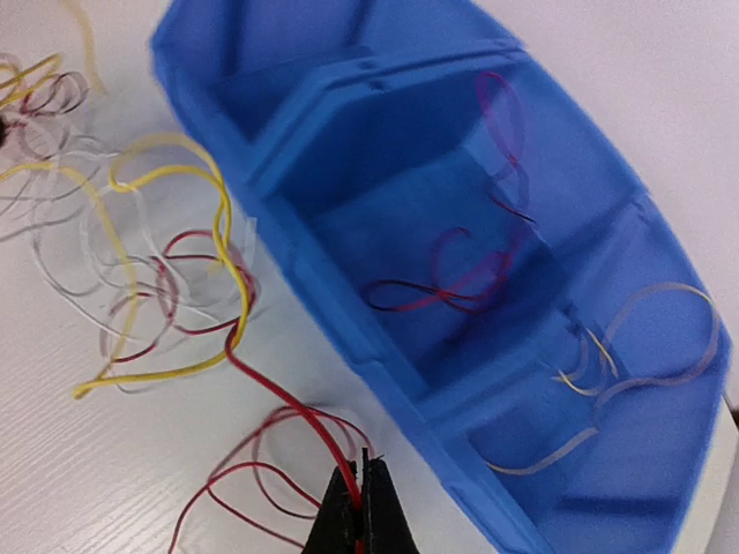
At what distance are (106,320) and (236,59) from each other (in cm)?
23.2

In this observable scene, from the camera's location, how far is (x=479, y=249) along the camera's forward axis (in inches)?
12.29

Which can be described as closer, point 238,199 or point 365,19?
point 238,199

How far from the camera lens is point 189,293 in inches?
8.87

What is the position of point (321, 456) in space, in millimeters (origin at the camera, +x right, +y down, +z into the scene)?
(-23, 104, 214)

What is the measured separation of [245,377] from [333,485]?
152mm

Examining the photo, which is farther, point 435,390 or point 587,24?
point 587,24

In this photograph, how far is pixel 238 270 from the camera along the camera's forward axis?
0.241m

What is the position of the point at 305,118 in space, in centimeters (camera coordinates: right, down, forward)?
(-2.7, -7.6, 17.9)

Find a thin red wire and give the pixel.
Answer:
[289, 412]

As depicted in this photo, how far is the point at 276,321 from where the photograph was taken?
237 millimetres

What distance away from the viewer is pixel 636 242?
0.262 m

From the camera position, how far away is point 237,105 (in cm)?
28.9

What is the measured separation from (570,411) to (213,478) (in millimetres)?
267

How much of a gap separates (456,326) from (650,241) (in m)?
0.171

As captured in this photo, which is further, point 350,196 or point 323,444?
point 350,196

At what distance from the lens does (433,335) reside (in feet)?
0.866

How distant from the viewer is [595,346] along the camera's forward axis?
316 millimetres
